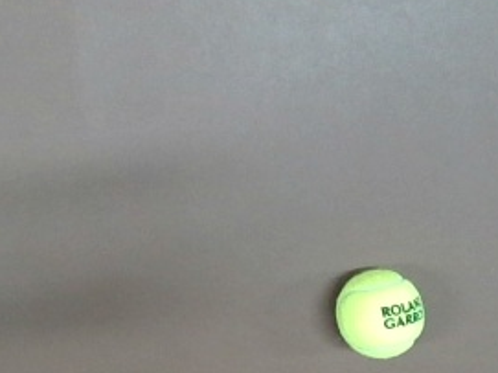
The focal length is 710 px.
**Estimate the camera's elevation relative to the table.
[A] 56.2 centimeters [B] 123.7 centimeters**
[A] 56.2 centimeters

